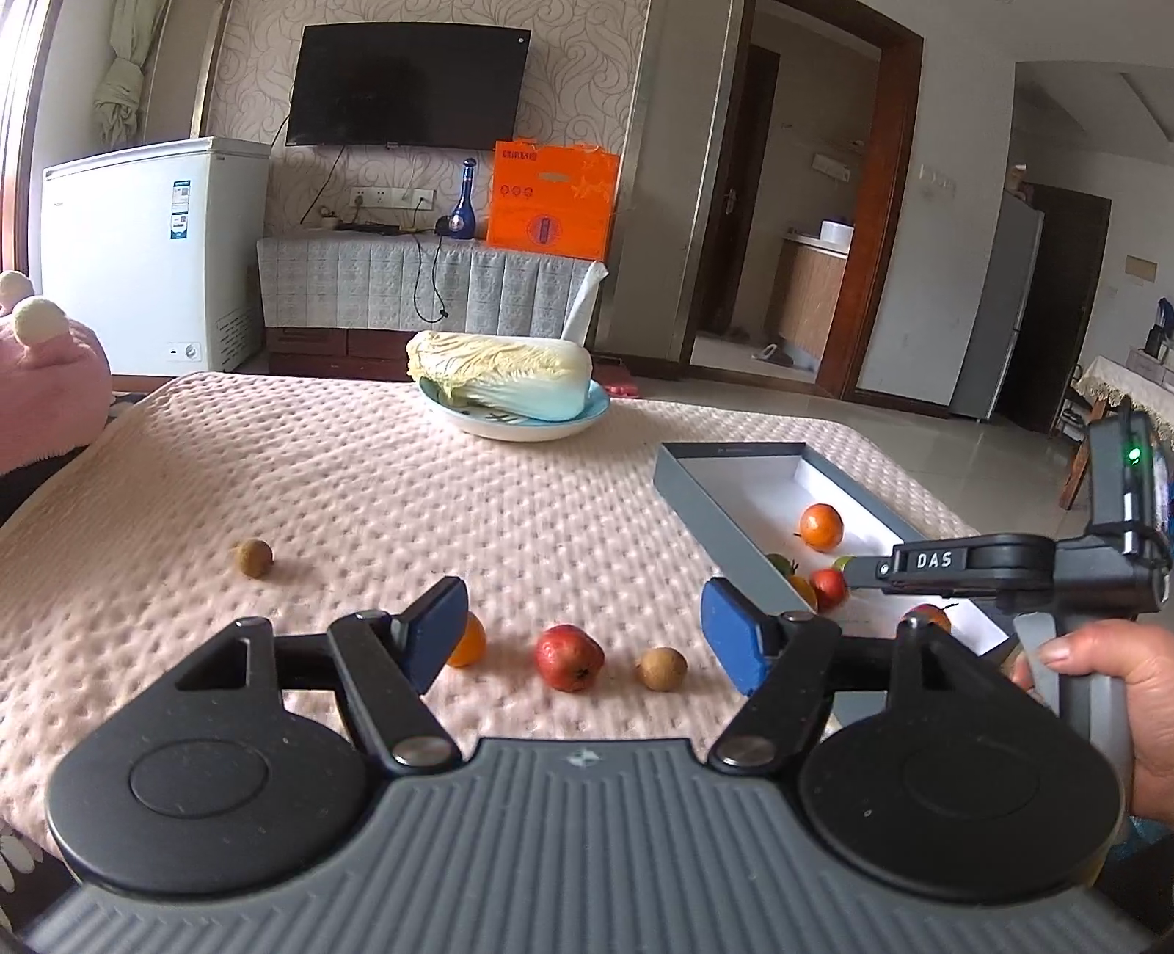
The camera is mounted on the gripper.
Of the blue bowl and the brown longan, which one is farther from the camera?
the blue bowl
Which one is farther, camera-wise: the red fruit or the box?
the box
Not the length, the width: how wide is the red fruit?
approximately 3.6 cm
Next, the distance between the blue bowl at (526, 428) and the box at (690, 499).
approximately 16.8 cm
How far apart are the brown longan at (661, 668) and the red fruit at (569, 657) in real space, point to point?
approximately 5.1 cm
